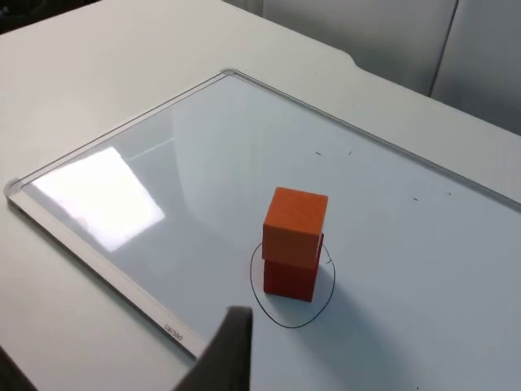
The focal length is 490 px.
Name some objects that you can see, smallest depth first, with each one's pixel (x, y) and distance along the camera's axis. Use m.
- orange cube: [292, 226], 0.416 m
- red cube: [280, 278], 0.467 m
- whiteboard: [418, 287], 0.504 m

